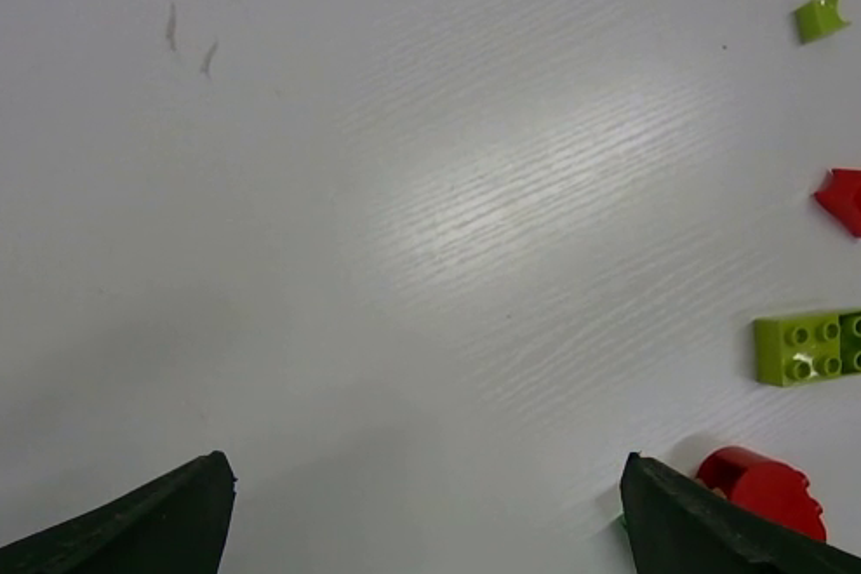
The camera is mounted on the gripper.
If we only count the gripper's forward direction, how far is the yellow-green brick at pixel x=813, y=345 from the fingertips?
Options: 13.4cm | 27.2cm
13.4cm
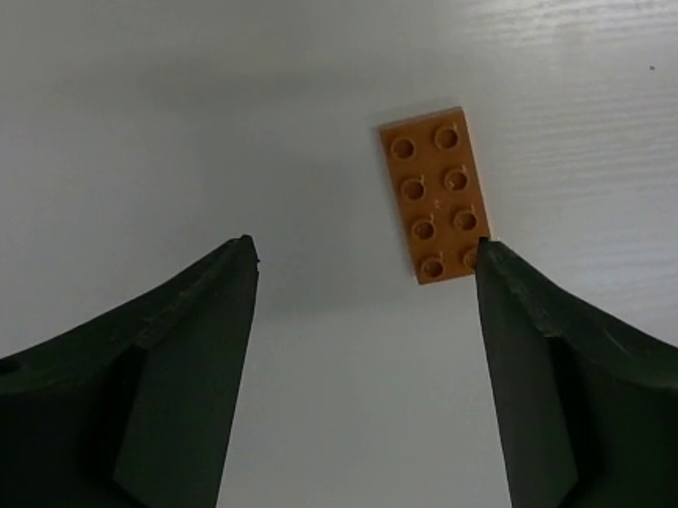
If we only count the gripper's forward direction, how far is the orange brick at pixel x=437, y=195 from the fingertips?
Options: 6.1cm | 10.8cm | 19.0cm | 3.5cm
6.1cm
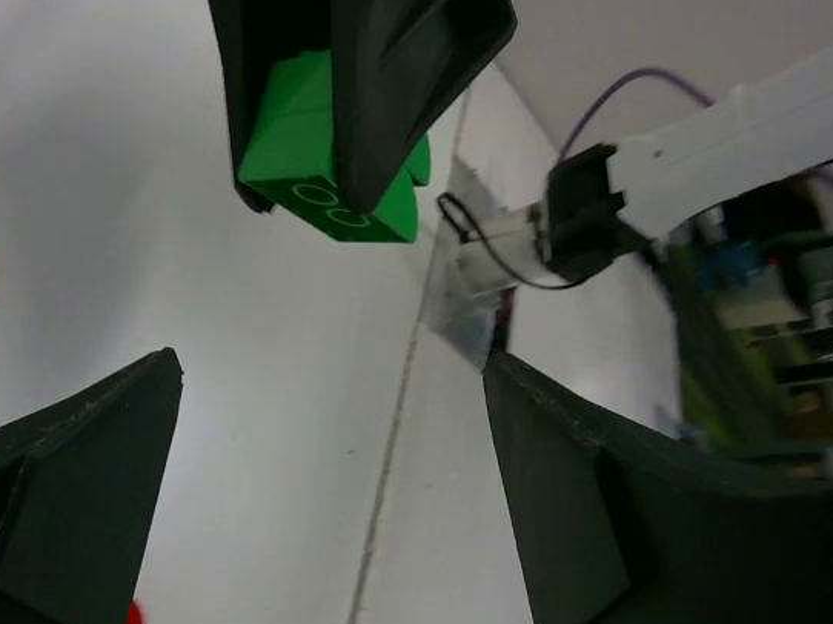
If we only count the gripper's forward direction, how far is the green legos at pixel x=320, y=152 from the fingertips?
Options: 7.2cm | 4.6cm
4.6cm
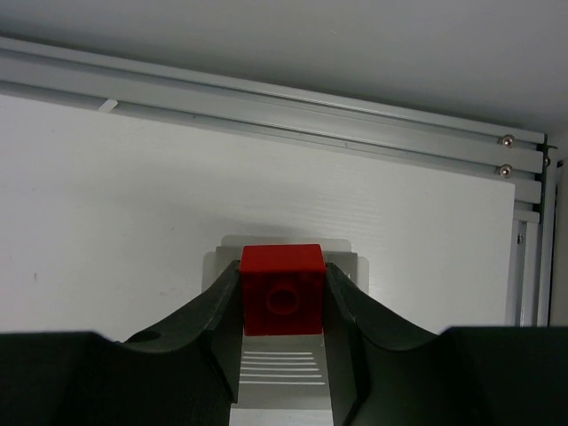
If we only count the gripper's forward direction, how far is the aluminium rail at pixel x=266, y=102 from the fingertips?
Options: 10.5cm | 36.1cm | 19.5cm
19.5cm
